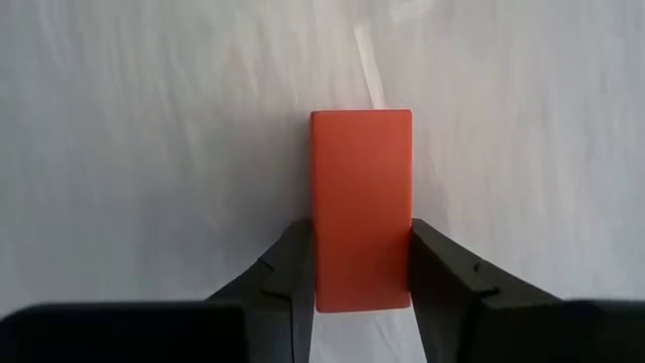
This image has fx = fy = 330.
Input: Can I get the width of the small orange block in inches? Just the number.
Output: 1.1
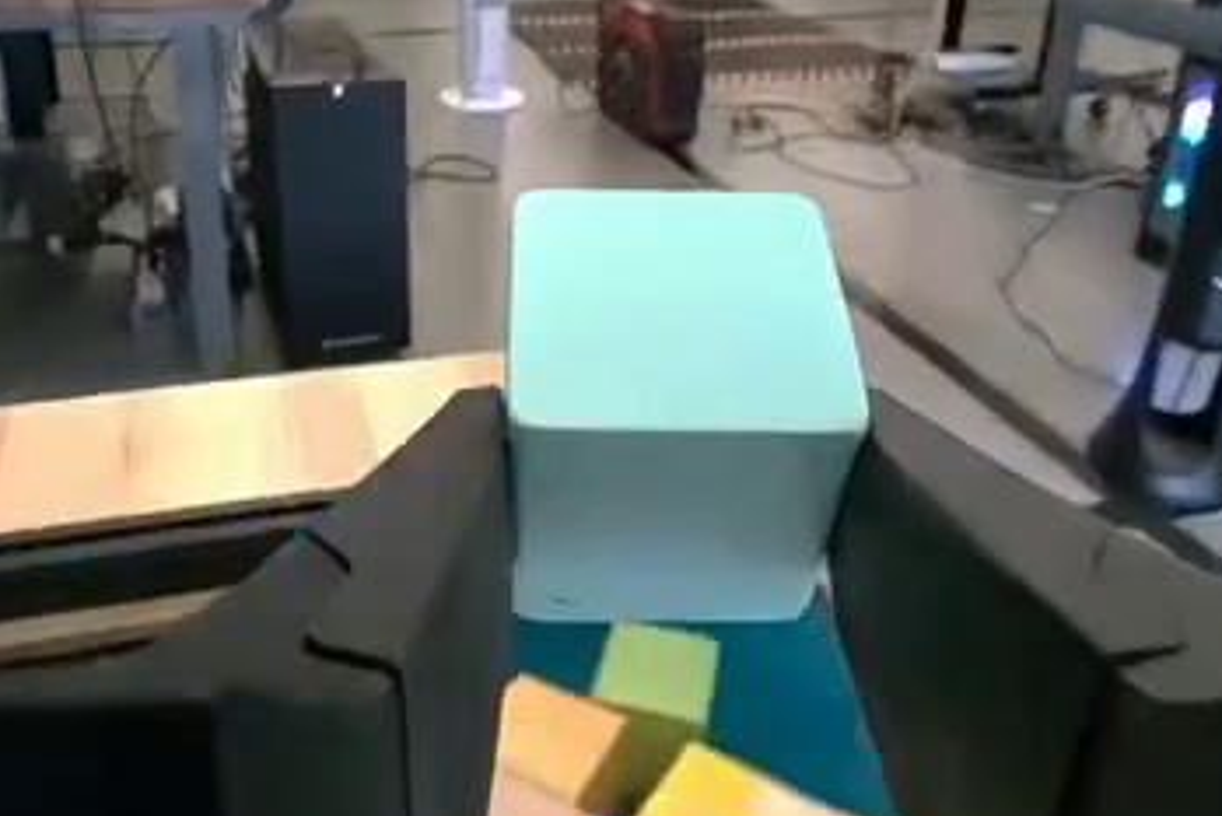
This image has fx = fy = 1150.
Input: Can I get the width of the light teal block @ (681, 344) in inches? Just the number.
Output: 1.2
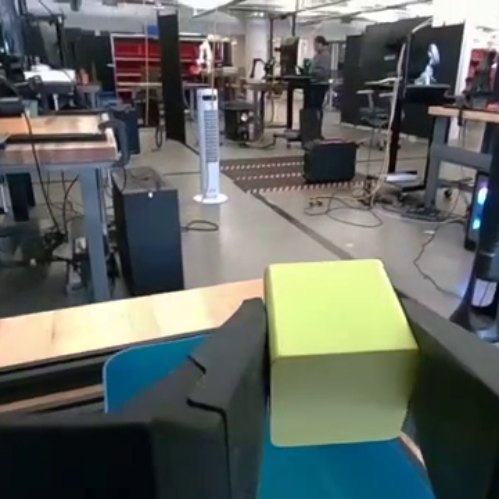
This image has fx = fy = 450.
Input: Can I get the width of the yellow block in inches? Just the number.
Output: 1.1
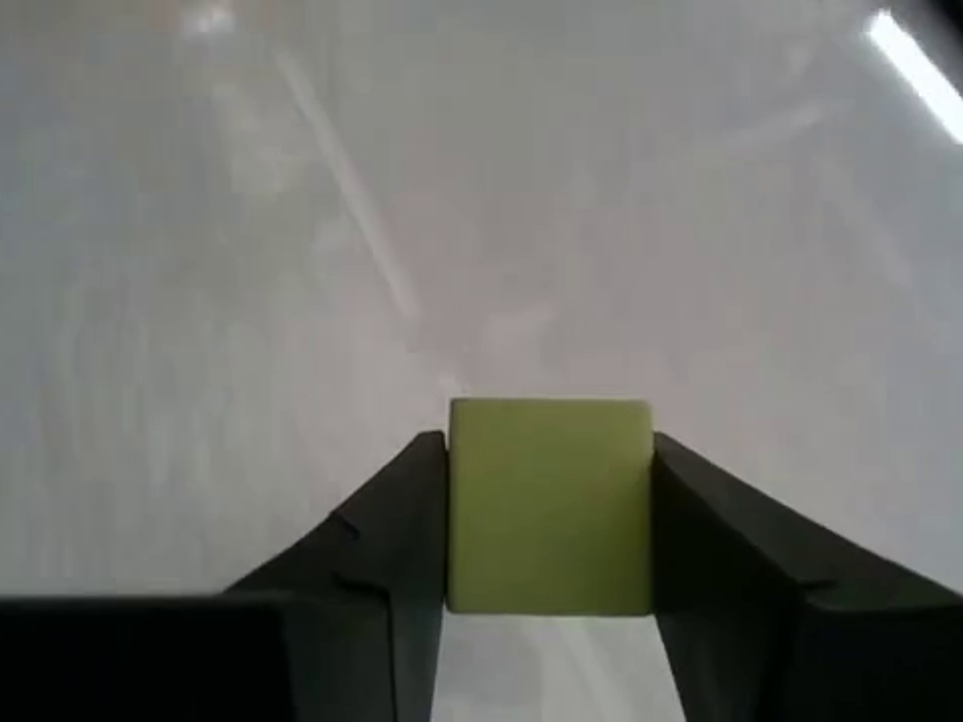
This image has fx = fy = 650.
Input: Can I get the width of the yellow-green block in inches? Just the number.
Output: 1.1
